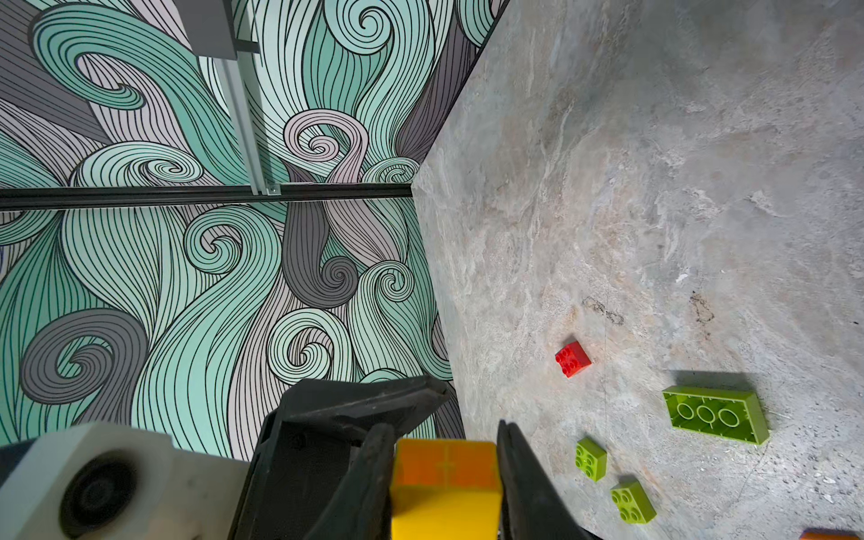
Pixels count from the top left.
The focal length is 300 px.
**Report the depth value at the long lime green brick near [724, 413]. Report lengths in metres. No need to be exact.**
The long lime green brick near [724, 413] sits about 0.25 metres away.

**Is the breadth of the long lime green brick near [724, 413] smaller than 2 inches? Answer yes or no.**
yes

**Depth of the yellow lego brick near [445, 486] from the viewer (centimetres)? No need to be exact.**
The yellow lego brick near [445, 486] sits about 8 centimetres away.

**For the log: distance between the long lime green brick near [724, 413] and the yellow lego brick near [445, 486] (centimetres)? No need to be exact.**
30 centimetres or so.

